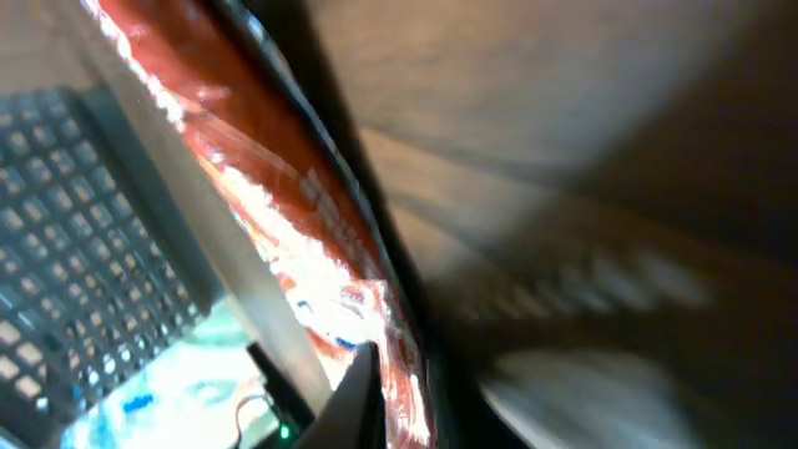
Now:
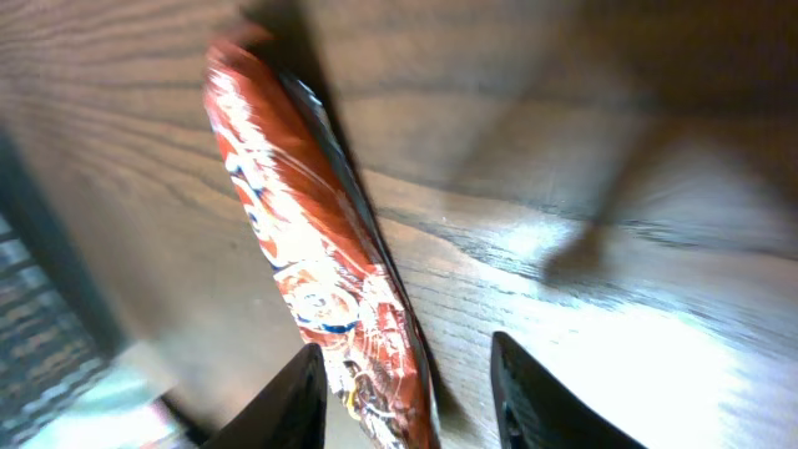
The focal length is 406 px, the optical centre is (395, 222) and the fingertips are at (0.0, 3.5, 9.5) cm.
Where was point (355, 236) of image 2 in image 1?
[338, 243]
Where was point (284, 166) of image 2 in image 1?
[214, 133]
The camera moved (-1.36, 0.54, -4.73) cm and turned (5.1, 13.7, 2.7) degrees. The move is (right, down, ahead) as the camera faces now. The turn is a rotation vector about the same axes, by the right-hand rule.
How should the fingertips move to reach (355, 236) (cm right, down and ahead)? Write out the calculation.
Match in image 1: (338, 243)
Lens distortion: small
Corrected for the turn = (338, 243) rotated by (-5.1, -13.7, -2.7) degrees = (234, 288)
Disparity in x = 234 − 355 = -121 px
Pixels from centre = 234 − 395 = -161 px
Depth = (focal length × move right − pixels from centre × move ahead) / disparity = (406 × (-1.36) − (-161) × (-4.73)) / (-121) = (-552.16 − 761.53) / (-121) = -1313.69 / (-121) = 10.9 cm
Right of the camera = (x − centre x) × depth / focal length = (355 − 395) × 10.9 / 406 = -1.1 cm
Down from the camera = (y − centre y) × depth / focal length = (236 − 222) × 10.9 / 406 = 0.4 cm
Offset = (right, down, depth) − fingertips = (-1.1, 0.4, 10.9) − (0.0, 3.5, 9.5) = (-1.1, -3.1, 1.4) cm
Between the fingers? no
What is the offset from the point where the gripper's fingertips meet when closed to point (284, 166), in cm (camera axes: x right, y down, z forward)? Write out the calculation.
Match in image 1: (214, 133)
Lens distortion: small
Corrected for the turn = (214, 133) rotated by (-5.1, -13.7, -2.7) degrees = (81, 172)
Disparity in x = 81 − 284 = -203 px
Pixels from centre = 81 − 395 = -314 px
Depth = (focal length × move right − pixels from centre × move ahead) / disparity = (406 × (-1.36) − (-314) × (-4.73)) / (-203) = (-552.16 − 1485.22) / (-203) = -2037.38 / (-203) = 10.0 cm
Right of the camera = (x − centre x) × depth / focal length = (284 − 395) × 10.0 / 406 = -2.7 cm
Down from the camera = (y − centre y) × depth / focal length = (166 − 222) × 10.0 / 406 = -1.4 cm
Offset = (right, down, depth) − fingertips = (-2.7, -1.4, 10.0) − (0.0, 3.5, 9.5) = (-2.7, -4.9, 0.5) cm
Between the fingers? no
